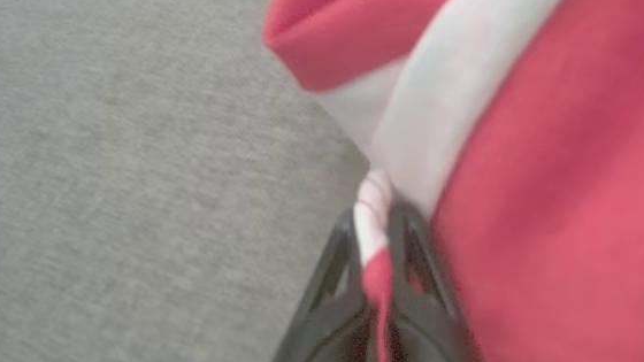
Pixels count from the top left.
The estimated depth of pixel (215,186) from the camera is 122 mm.
The estimated depth of pixel (22,195) from the camera is 136 mm.
The estimated depth of pixel (326,202) from the camera is 112 mm.
The estimated depth of pixel (495,260) from the camera is 87 mm.
The estimated depth of pixel (438,308) from the camera is 76 mm.
The estimated depth of pixel (59,205) from the camera is 131 mm.
